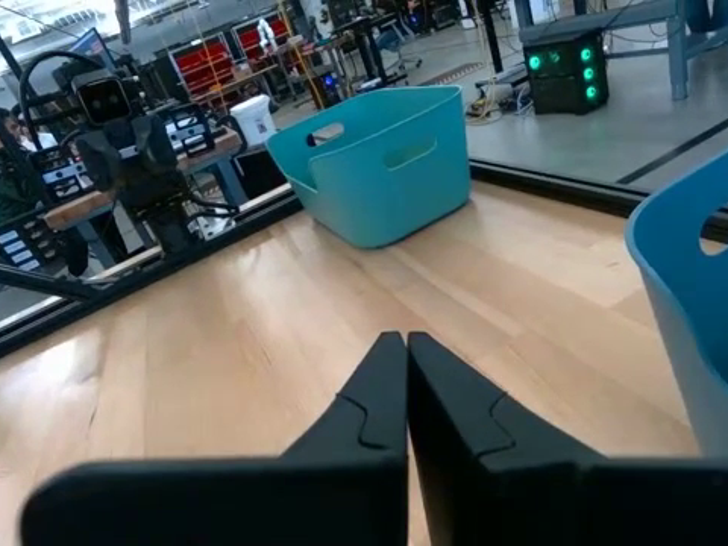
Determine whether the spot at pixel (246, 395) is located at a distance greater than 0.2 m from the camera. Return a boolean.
True
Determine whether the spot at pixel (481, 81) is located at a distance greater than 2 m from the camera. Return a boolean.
True
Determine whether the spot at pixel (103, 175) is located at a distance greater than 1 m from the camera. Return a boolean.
False
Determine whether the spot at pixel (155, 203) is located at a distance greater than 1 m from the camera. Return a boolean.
False
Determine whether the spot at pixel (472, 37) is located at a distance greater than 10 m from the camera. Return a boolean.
False
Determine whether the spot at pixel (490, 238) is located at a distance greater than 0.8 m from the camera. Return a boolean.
False
